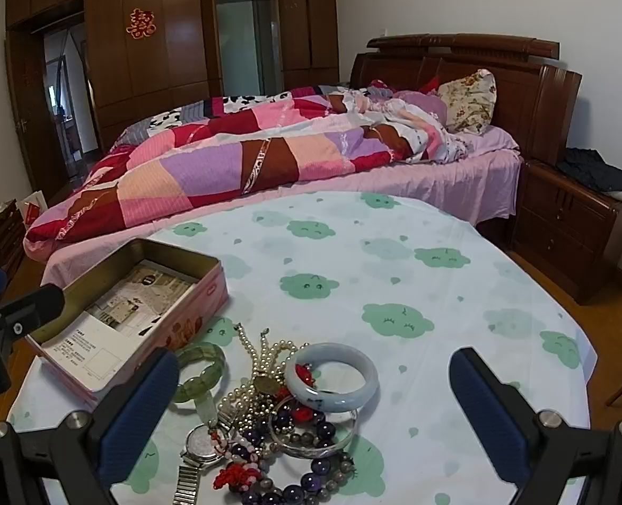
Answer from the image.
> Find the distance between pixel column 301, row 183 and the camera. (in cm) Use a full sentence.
Pixel column 301, row 183 lies at roughly 103.0 centimetres from the camera.
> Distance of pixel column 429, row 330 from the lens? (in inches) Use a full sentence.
The z-distance from the camera to pixel column 429, row 330 is 11.5 inches.
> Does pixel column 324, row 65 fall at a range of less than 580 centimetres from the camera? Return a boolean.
true
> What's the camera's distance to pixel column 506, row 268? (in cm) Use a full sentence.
Along the camera's viewing axis, pixel column 506, row 268 is 34.8 centimetres out.
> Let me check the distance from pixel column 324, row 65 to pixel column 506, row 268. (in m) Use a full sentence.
Taking depth into account, pixel column 324, row 65 and pixel column 506, row 268 are 3.556 metres apart.
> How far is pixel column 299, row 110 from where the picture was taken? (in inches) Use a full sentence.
Along the camera's viewing axis, pixel column 299, row 110 is 51.7 inches out.
